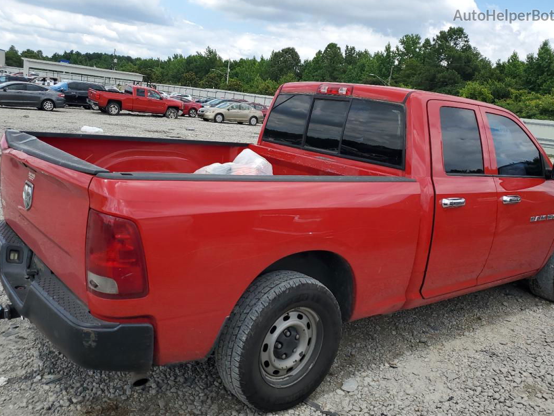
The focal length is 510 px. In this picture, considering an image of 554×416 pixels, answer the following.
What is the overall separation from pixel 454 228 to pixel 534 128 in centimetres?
2872

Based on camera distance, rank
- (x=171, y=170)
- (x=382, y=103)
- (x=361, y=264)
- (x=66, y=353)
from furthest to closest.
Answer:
(x=171, y=170) → (x=382, y=103) → (x=361, y=264) → (x=66, y=353)

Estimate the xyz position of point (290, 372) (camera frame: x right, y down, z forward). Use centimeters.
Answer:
(8, 98, 300)

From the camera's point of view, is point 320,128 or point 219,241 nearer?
point 219,241

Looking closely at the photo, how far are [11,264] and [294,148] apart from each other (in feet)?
7.69

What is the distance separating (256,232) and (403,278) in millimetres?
1335

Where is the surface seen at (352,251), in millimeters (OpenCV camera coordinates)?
(460, 268, 3068)

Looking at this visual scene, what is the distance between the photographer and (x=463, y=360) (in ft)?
12.5

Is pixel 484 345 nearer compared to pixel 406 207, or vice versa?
pixel 406 207

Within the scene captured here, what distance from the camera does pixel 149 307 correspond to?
2.34 metres

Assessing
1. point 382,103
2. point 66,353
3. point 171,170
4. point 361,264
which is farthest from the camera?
point 171,170

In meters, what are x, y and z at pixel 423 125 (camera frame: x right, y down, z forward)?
(1.03, -0.58, 3.57)

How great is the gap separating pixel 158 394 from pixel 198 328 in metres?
0.85

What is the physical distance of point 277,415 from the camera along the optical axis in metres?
2.98

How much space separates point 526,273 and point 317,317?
269cm

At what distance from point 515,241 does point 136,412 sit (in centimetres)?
324

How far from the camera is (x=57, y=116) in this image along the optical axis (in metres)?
23.6

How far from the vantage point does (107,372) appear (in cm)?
328

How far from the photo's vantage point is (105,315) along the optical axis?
2.33 m

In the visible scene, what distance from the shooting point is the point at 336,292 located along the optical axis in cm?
327

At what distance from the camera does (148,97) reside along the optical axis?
29.6 m

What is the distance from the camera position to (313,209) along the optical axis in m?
2.81
